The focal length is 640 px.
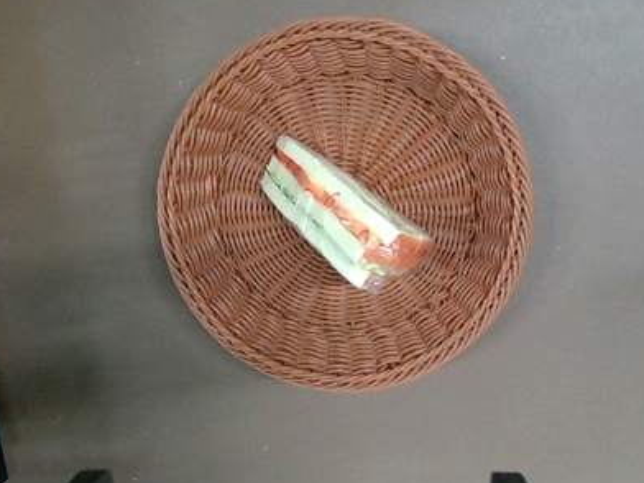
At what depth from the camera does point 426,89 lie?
50.5 cm

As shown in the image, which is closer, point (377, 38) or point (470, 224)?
point (377, 38)

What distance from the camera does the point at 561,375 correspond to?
565mm

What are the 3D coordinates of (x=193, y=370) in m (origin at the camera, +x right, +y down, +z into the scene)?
(-0.119, 0.120, 0.591)

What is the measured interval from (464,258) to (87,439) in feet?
1.298

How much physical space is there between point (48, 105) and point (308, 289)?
10.61 inches

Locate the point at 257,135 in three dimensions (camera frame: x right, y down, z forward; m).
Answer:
(-0.053, -0.086, 0.533)

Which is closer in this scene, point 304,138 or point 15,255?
point 304,138

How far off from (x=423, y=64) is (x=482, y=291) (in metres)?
0.182

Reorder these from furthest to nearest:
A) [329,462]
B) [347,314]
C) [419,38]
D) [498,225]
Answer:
[329,462]
[347,314]
[498,225]
[419,38]

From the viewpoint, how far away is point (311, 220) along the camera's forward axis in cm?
46.7

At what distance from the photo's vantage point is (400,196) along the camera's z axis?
53.0 cm

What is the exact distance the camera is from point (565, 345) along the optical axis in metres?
0.559

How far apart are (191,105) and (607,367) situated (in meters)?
0.423

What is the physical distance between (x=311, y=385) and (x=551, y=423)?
0.232m

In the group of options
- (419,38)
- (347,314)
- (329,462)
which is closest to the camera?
(419,38)

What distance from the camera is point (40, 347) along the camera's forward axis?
599mm

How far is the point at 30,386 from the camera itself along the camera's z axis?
60.7 cm

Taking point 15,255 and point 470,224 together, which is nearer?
point 470,224

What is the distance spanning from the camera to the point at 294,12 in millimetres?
526

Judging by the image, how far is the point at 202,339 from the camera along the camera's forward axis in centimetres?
58.5

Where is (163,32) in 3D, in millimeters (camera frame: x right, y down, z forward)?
(-129, -171, 538)

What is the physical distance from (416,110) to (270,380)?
0.274 m
